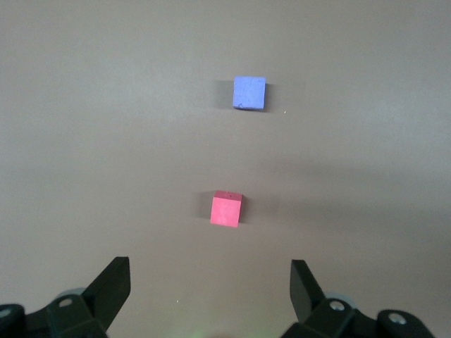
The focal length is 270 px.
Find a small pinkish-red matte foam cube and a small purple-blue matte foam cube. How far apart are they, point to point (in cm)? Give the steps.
Small pinkish-red matte foam cube: pixel (226, 205), depth ≈ 57.9 cm
Small purple-blue matte foam cube: pixel (248, 87), depth ≈ 53.6 cm
Gap in the image plane ≈ 24.1 cm
Depth gap = 57.9 − 53.6 = 4.3 cm
Distance = √(gap in the image plane² + depth gap²) = √(24.1² + 4.3²) = 24.5 cm
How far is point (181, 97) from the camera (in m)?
0.604
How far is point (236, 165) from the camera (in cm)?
62.1
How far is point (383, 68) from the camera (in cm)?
56.5
